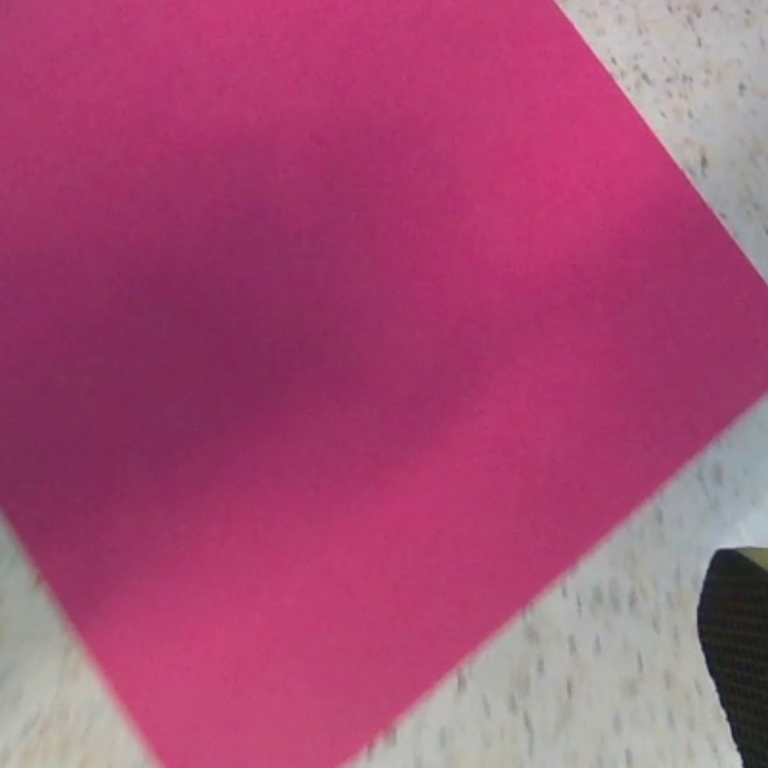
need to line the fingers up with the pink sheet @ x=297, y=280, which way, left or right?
Left.
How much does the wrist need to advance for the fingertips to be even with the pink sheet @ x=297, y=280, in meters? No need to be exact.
0.09 meters.
